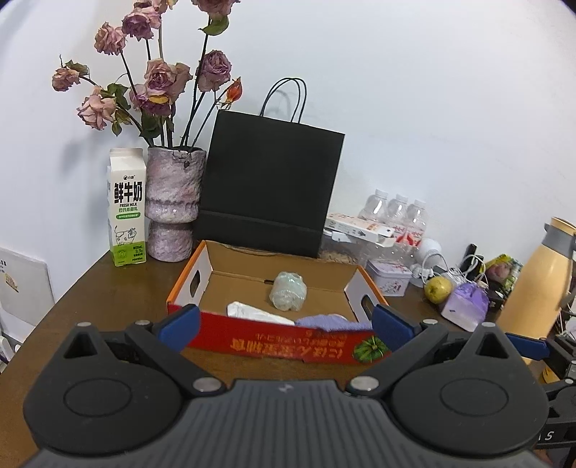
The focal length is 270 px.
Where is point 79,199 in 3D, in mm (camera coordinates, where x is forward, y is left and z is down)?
(572, 570, -111)

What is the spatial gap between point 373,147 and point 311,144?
0.212 m

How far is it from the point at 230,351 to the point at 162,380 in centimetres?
31.0

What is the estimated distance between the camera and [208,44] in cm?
48.5

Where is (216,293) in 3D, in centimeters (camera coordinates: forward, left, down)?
(47.8, 13.0, 10.0)

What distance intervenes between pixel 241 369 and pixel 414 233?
55.0 centimetres

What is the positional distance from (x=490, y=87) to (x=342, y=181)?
0.617 m

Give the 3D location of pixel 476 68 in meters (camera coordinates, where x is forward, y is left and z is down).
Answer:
(0.535, -0.581, -0.521)

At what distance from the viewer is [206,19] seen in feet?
1.505

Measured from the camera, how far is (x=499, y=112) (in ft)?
1.926

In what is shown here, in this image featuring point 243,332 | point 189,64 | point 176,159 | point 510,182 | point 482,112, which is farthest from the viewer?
point 510,182

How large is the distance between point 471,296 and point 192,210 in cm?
64.1

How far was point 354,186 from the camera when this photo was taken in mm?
646

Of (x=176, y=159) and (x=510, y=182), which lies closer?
(x=176, y=159)

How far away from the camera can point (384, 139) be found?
0.607 metres

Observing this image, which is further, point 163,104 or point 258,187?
point 258,187

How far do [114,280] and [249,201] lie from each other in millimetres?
309

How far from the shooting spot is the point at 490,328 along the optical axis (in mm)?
76

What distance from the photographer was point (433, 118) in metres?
0.592

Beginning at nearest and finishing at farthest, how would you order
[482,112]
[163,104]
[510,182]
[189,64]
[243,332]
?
[243,332]
[163,104]
[189,64]
[482,112]
[510,182]

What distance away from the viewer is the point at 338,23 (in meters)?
0.490

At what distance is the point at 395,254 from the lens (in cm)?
66.5

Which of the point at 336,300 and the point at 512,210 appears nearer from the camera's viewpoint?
the point at 336,300
